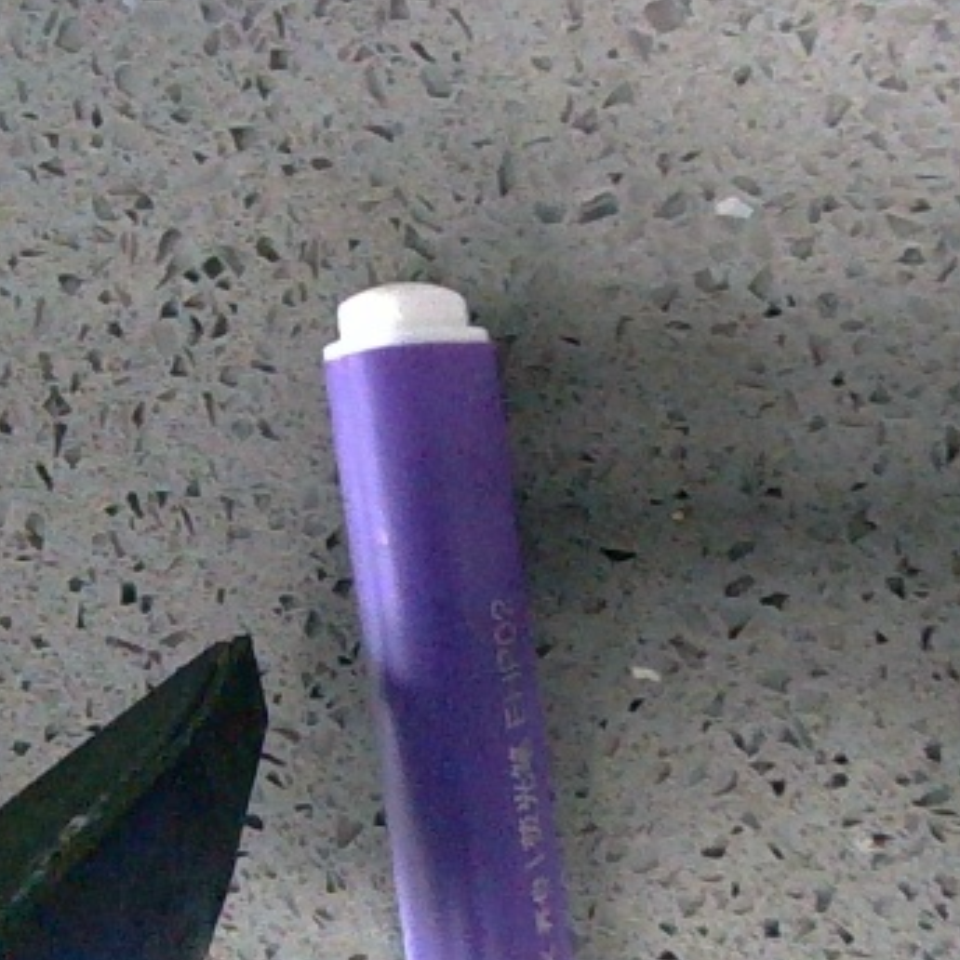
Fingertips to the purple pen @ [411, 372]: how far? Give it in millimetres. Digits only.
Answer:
38
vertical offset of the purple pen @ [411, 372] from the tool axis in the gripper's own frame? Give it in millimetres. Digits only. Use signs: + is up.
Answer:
27
